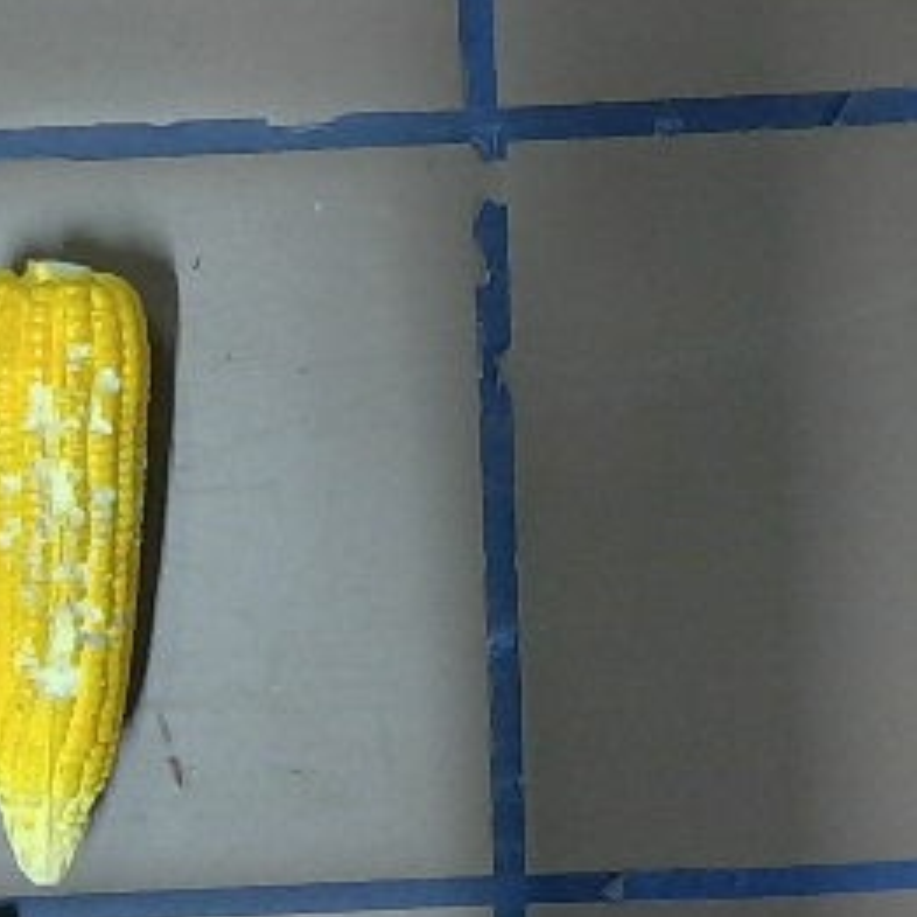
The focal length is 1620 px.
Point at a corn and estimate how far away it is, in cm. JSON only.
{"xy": [57, 330], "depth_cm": 43.7}
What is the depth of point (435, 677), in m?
0.500
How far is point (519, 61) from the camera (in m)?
0.467
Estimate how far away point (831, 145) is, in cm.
47.1
